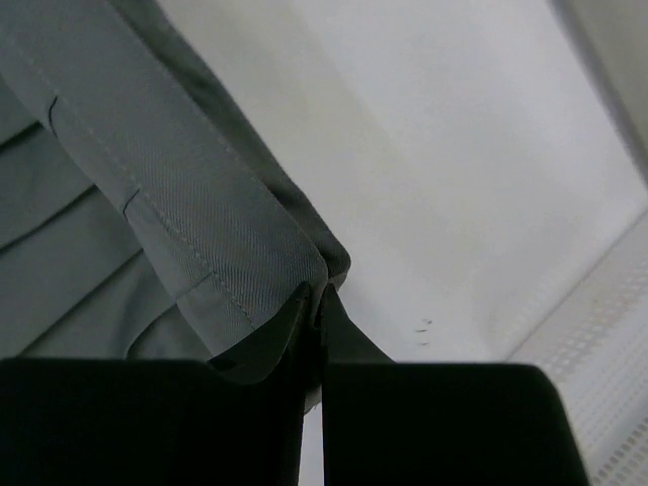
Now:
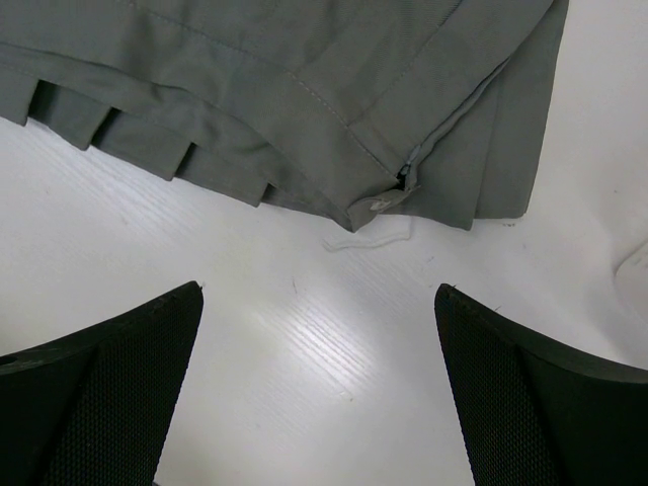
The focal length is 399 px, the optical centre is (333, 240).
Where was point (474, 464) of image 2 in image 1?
on the gripper
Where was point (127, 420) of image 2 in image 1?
on the gripper
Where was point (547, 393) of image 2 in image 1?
on the gripper
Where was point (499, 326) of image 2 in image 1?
on the gripper
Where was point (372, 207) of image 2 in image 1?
moved
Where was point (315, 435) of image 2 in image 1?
out of view
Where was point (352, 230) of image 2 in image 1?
moved
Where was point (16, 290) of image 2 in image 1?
out of view
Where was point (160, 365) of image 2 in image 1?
on the gripper
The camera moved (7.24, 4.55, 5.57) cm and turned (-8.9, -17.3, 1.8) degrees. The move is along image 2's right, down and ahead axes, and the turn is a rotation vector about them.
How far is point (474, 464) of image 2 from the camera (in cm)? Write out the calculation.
Match in image 1: it moves with the camera, so can't triangulate
Estimated depth ≈ 10.7 cm
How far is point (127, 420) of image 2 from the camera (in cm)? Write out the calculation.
Match in image 1: it moves with the camera, so can't triangulate
Estimated depth ≈ 9.5 cm
